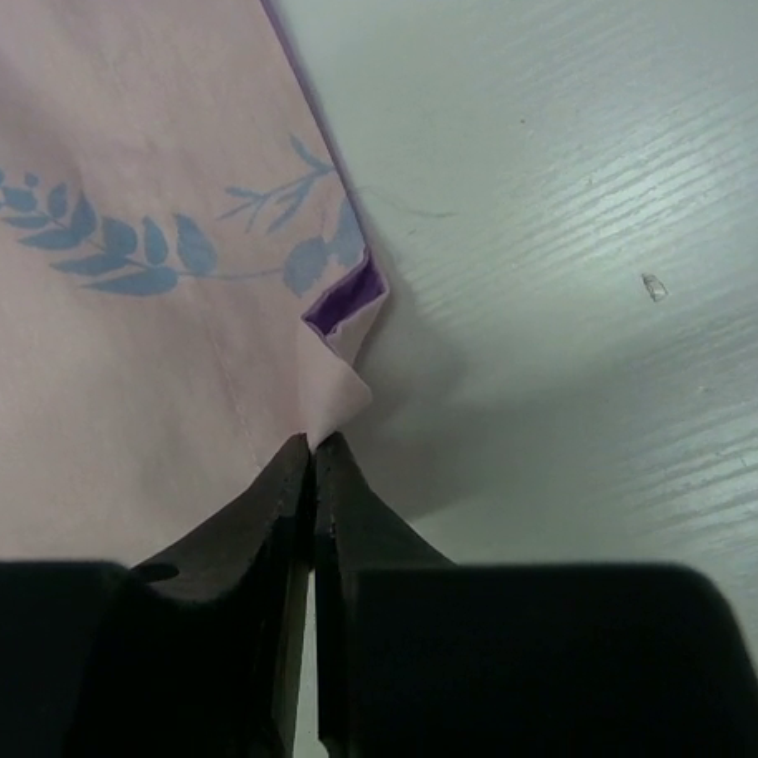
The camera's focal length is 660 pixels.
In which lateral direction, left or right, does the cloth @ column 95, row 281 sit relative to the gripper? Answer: Going by the photo, left.
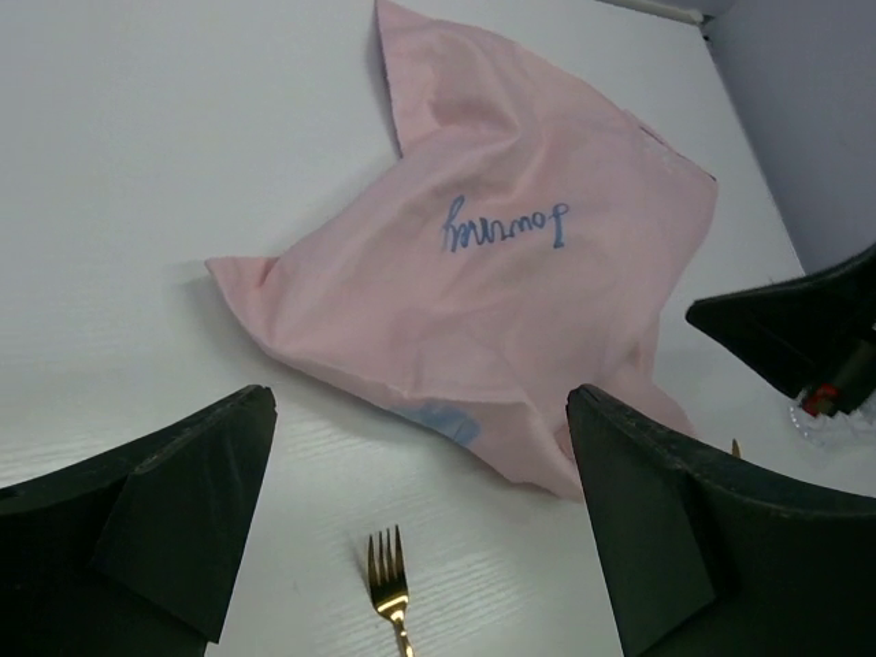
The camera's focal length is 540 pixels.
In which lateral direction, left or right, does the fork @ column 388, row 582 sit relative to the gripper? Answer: Going by the photo, left.
